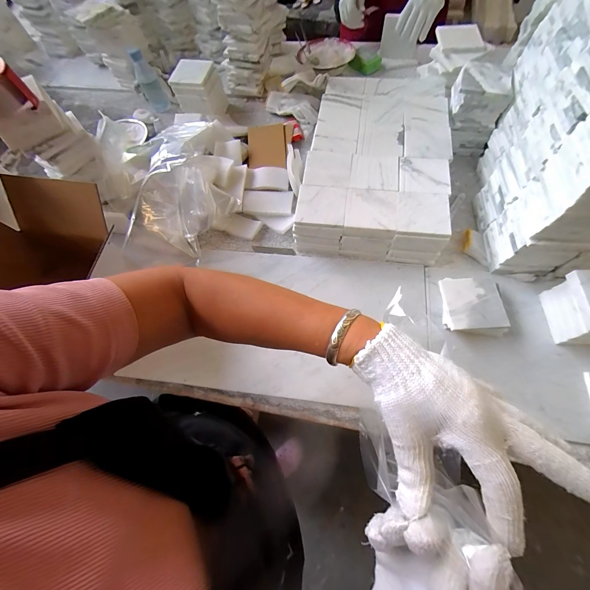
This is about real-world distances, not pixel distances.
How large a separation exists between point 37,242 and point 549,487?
1977 mm

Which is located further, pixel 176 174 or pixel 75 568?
pixel 176 174

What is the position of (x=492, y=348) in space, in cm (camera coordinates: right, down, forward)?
(36.7, 9.9, 52.2)

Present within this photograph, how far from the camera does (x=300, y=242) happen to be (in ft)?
2.048

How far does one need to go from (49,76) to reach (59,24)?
0.141m

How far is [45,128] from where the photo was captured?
0.474m

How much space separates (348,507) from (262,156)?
125.8 centimetres

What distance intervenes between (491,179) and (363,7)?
583 millimetres

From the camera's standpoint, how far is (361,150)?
2.006 feet

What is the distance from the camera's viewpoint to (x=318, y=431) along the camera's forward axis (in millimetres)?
1127

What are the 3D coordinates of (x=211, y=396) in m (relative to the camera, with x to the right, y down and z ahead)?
(-0.159, 0.194, 0.538)

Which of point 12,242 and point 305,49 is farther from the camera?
point 305,49

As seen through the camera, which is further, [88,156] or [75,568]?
[88,156]

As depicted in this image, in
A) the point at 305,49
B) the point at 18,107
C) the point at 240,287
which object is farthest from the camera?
the point at 305,49

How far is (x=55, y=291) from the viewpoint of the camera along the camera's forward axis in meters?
0.222

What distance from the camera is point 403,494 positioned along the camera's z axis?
0.214 metres

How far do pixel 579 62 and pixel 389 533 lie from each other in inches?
24.80

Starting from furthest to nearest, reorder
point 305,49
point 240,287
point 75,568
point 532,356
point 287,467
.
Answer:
point 287,467 > point 305,49 > point 532,356 > point 240,287 > point 75,568

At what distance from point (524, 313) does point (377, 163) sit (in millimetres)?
414

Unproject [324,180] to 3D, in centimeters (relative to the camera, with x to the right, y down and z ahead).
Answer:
(6.3, -24.1, 59.0)

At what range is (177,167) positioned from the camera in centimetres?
62.3

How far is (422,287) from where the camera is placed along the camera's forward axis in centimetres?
57.5

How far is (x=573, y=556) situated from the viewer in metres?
1.096
